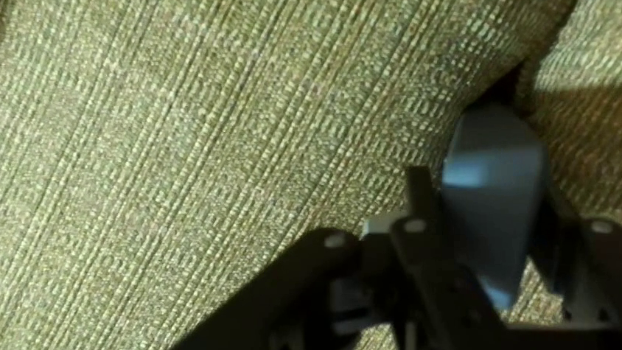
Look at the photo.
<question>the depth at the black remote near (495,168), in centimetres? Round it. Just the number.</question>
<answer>14</answer>
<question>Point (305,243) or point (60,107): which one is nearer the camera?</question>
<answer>point (305,243)</answer>
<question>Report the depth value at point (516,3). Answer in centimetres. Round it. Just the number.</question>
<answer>19</answer>
